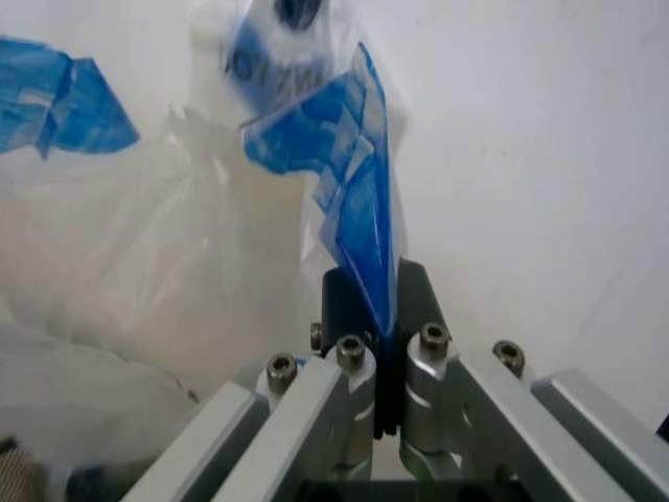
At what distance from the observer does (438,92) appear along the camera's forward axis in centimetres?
35.4

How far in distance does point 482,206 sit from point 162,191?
1.335 feet

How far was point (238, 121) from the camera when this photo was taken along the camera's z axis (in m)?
0.407

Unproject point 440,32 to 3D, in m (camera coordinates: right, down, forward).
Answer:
(0.111, -0.167, 0.338)

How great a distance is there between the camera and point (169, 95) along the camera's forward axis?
438 millimetres

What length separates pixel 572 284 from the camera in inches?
14.72

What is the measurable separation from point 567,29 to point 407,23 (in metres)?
0.147

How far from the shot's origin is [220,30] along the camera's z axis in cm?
38.9

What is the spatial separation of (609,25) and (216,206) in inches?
17.20

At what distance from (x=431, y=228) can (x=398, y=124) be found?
0.320ft

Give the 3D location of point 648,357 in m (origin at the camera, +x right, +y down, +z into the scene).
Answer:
(0.358, 0.087, 0.375)

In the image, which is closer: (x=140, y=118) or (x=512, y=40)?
(x=512, y=40)

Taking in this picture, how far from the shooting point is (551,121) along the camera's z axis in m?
0.334

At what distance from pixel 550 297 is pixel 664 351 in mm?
126

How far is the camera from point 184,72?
1.384 ft

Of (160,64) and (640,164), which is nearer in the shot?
(640,164)

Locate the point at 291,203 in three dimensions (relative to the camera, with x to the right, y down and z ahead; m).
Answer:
(-0.048, -0.046, 0.411)

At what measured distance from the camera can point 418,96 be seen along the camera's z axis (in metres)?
0.360

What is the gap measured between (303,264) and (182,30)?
261mm

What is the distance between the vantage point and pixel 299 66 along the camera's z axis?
370 millimetres

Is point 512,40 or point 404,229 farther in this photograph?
point 404,229
